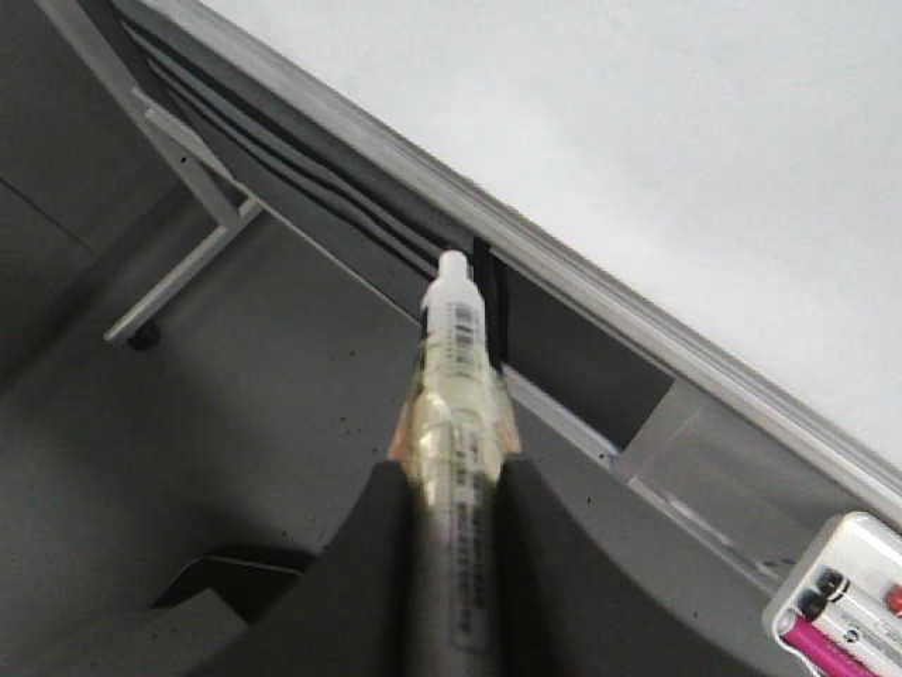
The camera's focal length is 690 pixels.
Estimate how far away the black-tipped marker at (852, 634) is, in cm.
36.5
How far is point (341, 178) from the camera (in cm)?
50.1
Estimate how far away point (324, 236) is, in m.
0.667
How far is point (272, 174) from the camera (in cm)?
59.8
